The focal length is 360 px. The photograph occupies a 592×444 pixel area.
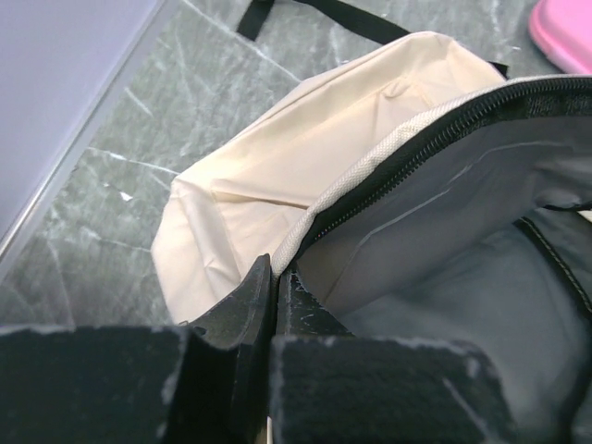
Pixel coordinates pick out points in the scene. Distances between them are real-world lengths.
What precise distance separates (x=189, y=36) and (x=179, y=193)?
24.1 cm

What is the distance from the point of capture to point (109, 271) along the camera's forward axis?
1.354 ft

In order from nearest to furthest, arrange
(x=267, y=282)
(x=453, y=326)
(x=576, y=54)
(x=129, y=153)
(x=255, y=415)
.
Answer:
(x=255, y=415), (x=267, y=282), (x=453, y=326), (x=576, y=54), (x=129, y=153)

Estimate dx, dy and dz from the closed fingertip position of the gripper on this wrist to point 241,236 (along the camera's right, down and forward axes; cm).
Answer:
(-4.7, -0.6, 21.2)

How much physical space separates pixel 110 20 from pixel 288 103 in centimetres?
27.9

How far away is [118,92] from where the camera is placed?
0.474 meters

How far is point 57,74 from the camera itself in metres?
0.429

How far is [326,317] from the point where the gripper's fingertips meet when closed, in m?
0.064

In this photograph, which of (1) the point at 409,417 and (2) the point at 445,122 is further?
(2) the point at 445,122

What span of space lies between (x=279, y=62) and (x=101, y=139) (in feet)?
0.810

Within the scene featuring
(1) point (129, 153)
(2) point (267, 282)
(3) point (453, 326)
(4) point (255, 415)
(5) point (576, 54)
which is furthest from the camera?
(1) point (129, 153)

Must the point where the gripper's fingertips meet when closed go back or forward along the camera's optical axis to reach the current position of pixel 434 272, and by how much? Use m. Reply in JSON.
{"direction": "forward", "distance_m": 0.151}

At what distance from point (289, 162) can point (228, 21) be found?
237 millimetres

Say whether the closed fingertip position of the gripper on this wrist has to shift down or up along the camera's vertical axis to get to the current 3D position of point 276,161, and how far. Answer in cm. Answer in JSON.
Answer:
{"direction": "up", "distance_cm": 8.4}

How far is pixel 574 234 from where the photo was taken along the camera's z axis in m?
0.291

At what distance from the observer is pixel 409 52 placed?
36.2 centimetres

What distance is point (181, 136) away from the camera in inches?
17.35

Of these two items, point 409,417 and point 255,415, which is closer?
point 409,417

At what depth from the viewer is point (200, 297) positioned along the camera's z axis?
341 mm

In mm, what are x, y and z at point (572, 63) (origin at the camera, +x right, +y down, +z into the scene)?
(273, -159, 353)

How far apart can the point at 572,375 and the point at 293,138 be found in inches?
12.53

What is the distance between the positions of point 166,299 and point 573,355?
354mm

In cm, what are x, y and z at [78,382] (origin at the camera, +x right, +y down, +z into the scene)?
(-1.9, 1.4, 3.1)

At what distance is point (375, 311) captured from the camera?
298 mm

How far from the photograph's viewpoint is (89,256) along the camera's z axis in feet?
1.384

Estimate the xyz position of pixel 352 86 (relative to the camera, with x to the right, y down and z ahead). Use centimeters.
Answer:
(6.1, -14.4, 37.6)

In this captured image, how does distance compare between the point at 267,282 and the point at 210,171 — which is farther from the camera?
the point at 210,171
